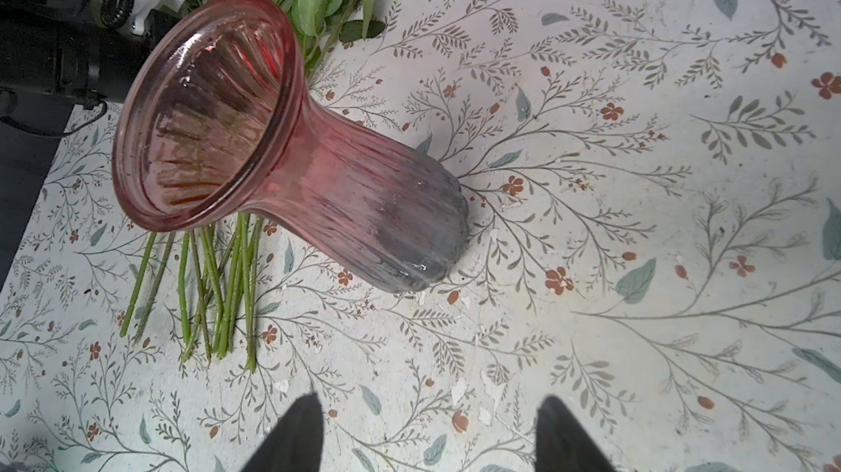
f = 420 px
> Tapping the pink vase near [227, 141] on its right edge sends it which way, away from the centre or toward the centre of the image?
away from the centre
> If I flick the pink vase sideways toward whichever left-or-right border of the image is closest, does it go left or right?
left
